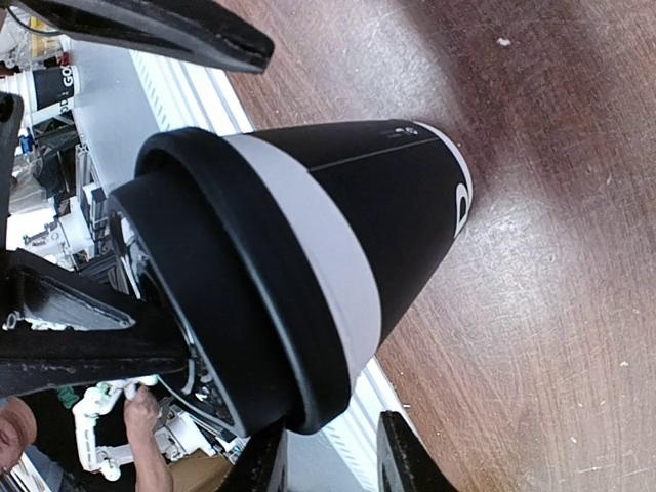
Question: How far does the camera sit from the lid at pixel (206,309)? I need it in cm.
Answer: 5.3

Question: What's the range from the camera to pixel (149,314)? I need it in cm.
Answer: 8.2

Question: how far apart the lid at pixel (206,309) and pixel (468,173)
I need it in cm.
Answer: 12.2

Question: How long would a straight line from pixel (455,251) to pixel (233,132) be? I need it in cm.
Answer: 17.1

